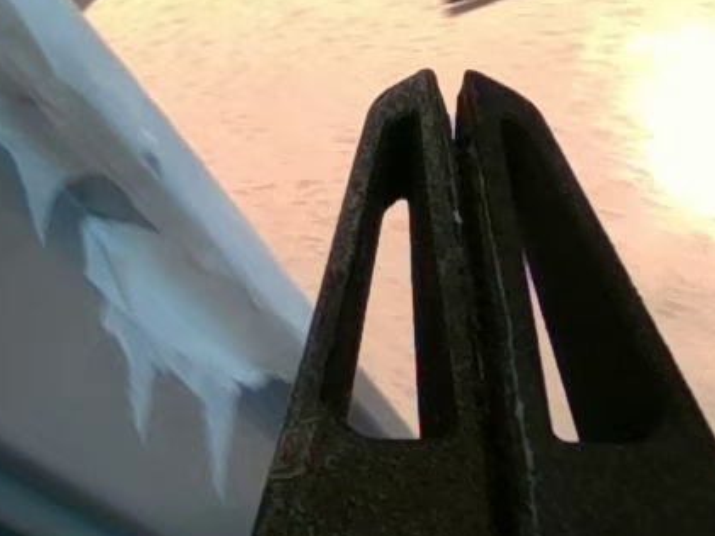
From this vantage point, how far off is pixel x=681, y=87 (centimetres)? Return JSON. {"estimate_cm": 42}
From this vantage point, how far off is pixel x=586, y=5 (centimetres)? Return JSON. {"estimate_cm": 45}
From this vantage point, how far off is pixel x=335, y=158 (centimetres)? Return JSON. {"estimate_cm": 45}
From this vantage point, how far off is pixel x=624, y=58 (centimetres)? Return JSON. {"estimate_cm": 43}
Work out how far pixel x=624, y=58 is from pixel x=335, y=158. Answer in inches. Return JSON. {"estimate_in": 5}
